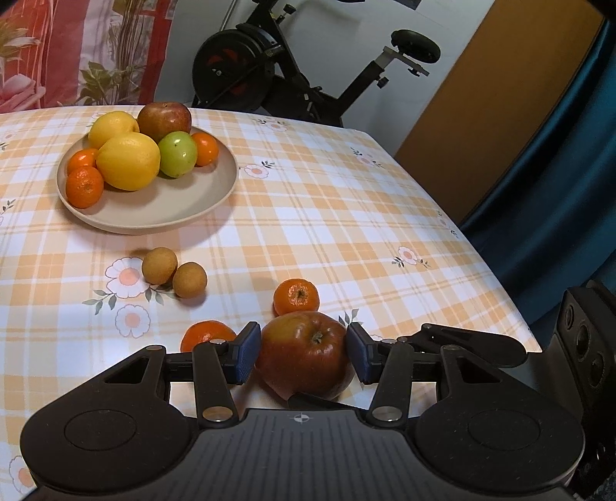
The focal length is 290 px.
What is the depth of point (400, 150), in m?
0.824
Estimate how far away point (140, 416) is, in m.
0.053
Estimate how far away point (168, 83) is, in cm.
119.0
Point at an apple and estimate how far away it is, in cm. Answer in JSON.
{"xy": [304, 355], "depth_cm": 14.4}
